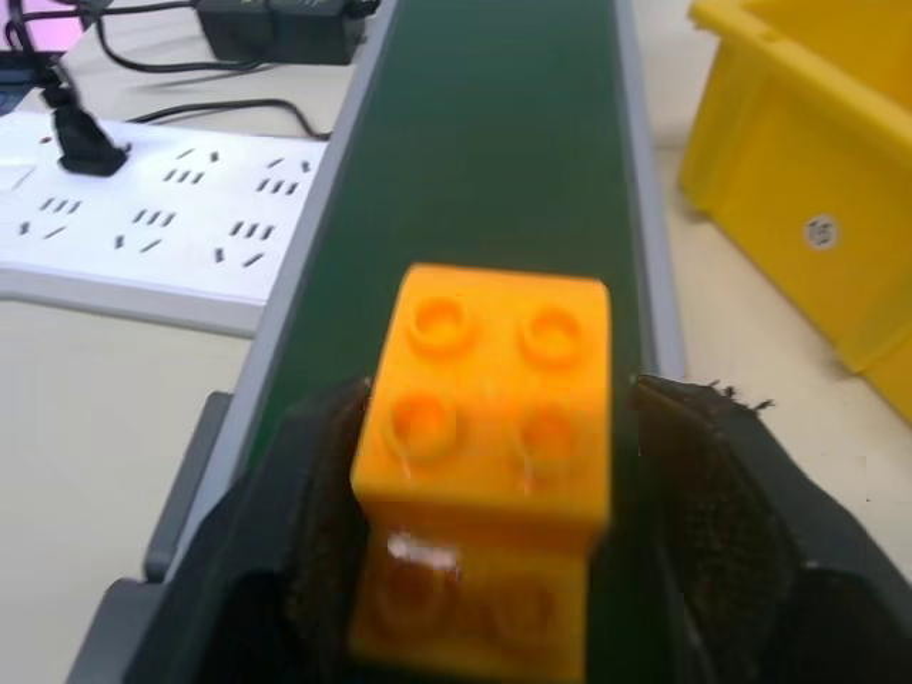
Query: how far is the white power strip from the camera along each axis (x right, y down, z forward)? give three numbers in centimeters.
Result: (-10.9, -4.2, 22.2)
